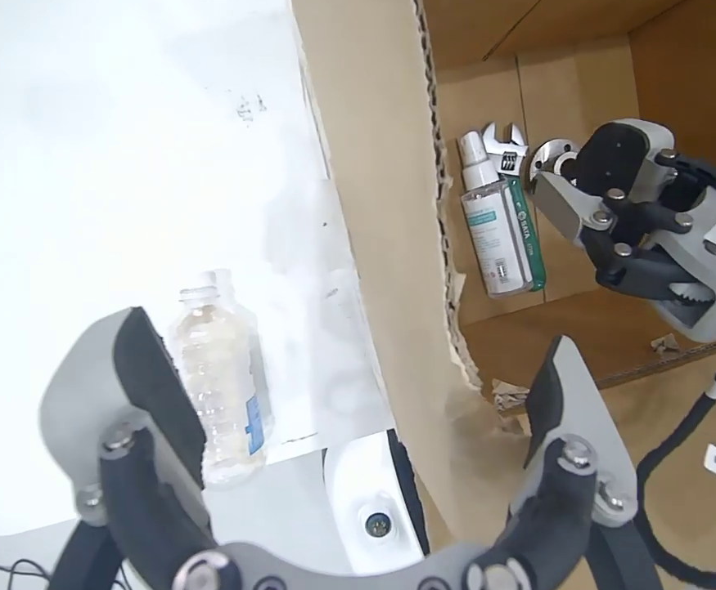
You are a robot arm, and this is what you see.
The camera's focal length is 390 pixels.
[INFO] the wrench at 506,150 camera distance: 13.7 inches
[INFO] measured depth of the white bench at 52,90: 12.2 inches
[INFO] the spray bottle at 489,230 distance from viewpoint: 13.4 inches
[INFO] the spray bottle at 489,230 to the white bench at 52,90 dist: 14.9 inches
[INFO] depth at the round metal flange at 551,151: 13.7 inches
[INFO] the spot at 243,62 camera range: 12.8 inches
